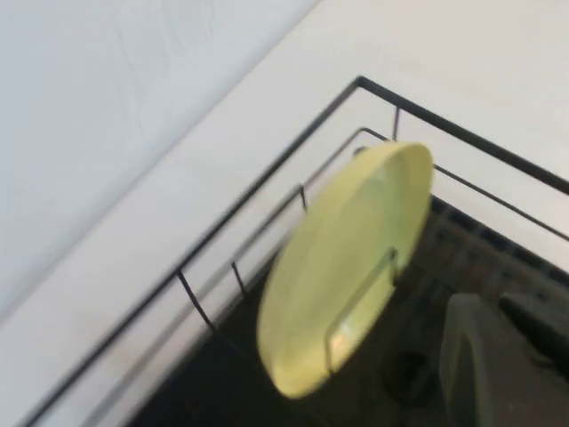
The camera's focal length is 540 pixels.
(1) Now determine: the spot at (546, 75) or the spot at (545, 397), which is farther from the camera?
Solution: The spot at (546, 75).
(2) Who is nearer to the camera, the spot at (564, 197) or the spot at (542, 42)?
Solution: The spot at (564, 197).
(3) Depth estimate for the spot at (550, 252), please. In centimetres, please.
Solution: About 45.7 cm.
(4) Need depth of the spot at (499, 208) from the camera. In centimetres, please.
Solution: About 48.8 cm.
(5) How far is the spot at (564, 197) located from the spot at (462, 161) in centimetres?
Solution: About 9.3 cm.
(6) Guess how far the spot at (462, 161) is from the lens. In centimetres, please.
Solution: About 52.1 cm.
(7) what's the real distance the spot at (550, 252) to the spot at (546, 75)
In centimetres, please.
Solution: About 20.1 cm.
